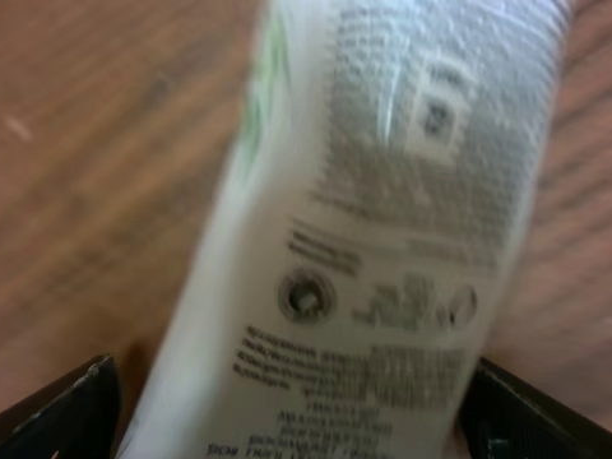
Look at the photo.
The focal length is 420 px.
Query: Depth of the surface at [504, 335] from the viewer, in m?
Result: Approx. 0.100 meters
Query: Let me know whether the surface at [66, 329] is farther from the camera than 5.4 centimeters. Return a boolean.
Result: True
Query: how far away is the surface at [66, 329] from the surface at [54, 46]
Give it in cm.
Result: Approx. 7.9 centimeters
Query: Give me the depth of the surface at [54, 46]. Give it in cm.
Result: Approx. 11.2 centimeters
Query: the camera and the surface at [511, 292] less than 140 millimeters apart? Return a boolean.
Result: True
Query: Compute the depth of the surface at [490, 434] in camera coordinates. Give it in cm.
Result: Approx. 8.4 centimeters
